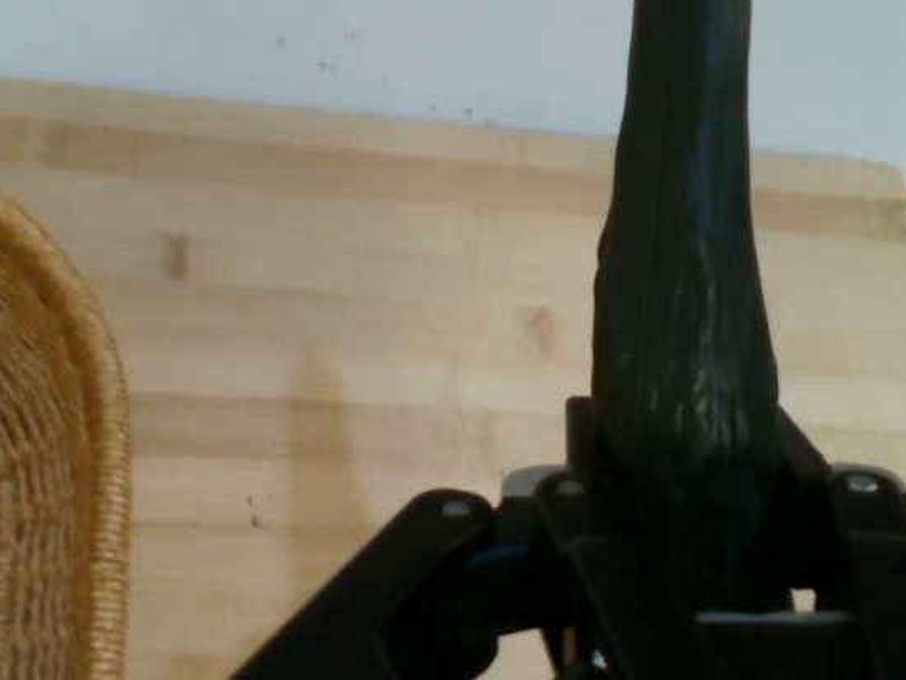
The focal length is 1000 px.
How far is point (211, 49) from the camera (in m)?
0.466
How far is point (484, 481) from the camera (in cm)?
39.1
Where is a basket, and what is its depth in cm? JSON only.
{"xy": [44, 426], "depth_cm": 35.5}
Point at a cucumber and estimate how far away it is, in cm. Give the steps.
Location: (682, 348)
Endpoints: (599, 256), (755, 248)
Size in pixels = √((755 - 599)² + (256 - 248)²) = 156 px
Actual size ≈ 2.4 cm
Distance = focal length · actual size / size in pixels = 1000 · 2.4 / 156 = 15.4 cm
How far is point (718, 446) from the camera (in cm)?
14.4
